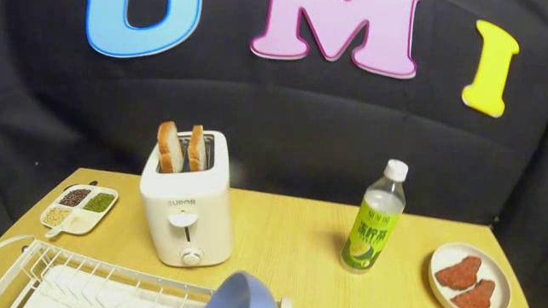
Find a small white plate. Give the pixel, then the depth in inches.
(470, 283), 14 inches
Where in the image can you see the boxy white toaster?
(187, 203)
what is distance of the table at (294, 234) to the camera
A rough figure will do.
19 inches.
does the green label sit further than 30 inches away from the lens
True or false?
False.
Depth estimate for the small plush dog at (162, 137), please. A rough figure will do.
I can't answer that: there isn't a small plush dog in the photo.
